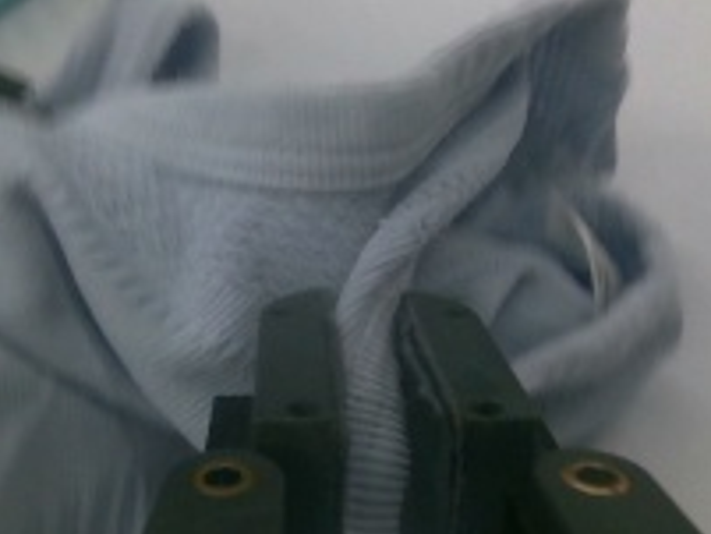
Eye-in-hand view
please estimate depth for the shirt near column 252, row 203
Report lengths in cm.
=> Looking through the camera, the shirt near column 252, row 203 is about 12 cm away.
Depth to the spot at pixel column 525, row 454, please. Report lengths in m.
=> From the viewpoint of this photo, the spot at pixel column 525, row 454 is 0.08 m away.
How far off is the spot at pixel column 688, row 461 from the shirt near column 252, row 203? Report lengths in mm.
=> The estimated distance from the spot at pixel column 688, row 461 to the shirt near column 252, row 203 is 106 mm.
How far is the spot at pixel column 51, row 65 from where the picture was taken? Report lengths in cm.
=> Relative to the camera, the spot at pixel column 51, row 65 sits at a depth of 30 cm.
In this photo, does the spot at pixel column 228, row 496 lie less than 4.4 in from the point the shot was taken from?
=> yes
